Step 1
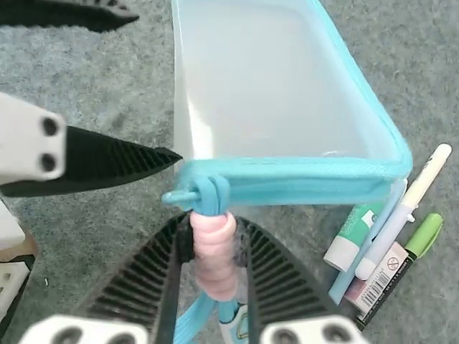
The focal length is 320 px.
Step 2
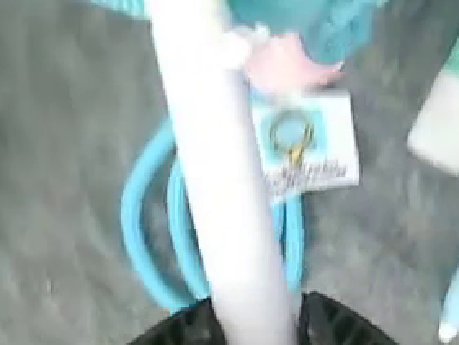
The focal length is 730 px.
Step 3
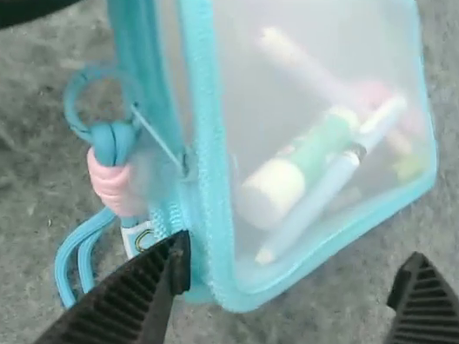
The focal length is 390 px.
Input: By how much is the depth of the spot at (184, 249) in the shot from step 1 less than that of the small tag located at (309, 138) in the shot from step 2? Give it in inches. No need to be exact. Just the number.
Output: 3
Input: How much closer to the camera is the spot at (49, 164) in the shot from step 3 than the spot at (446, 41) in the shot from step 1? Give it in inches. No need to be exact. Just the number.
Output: 5
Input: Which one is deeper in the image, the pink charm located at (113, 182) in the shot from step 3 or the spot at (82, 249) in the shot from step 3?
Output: spot at (82, 249) in the shot from step 3
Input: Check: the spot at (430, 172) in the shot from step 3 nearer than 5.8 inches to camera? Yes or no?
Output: No.
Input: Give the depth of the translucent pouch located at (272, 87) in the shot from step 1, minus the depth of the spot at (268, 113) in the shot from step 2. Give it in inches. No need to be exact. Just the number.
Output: 2
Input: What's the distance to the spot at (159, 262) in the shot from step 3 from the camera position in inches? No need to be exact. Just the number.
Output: 5
